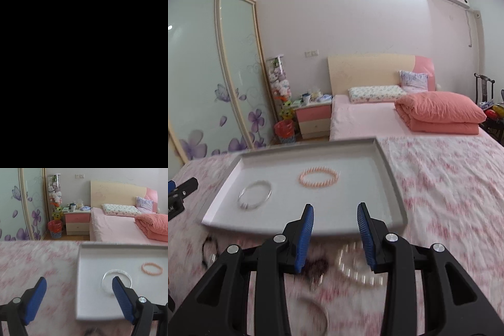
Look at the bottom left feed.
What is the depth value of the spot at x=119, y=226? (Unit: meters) 1.307 m.
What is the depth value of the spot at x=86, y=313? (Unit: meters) 0.174 m.
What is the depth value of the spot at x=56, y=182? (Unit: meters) 1.604 m.
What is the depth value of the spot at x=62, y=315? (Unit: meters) 0.170 m.
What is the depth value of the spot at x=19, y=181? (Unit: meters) 0.972 m.
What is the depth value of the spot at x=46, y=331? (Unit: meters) 0.141 m.
